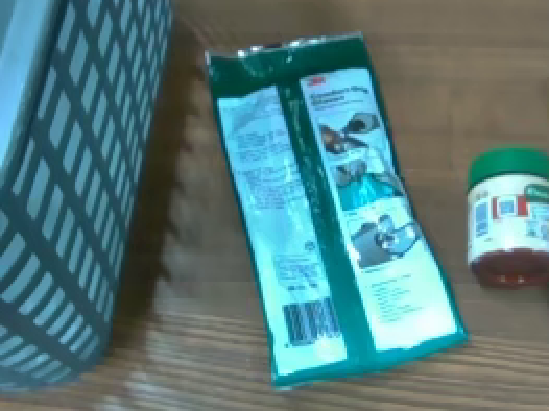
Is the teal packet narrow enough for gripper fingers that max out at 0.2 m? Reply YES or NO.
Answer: YES.
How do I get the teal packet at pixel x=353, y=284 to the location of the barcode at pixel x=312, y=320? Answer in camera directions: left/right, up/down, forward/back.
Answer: Left 0.029 m, down 0.024 m, back 0.013 m.
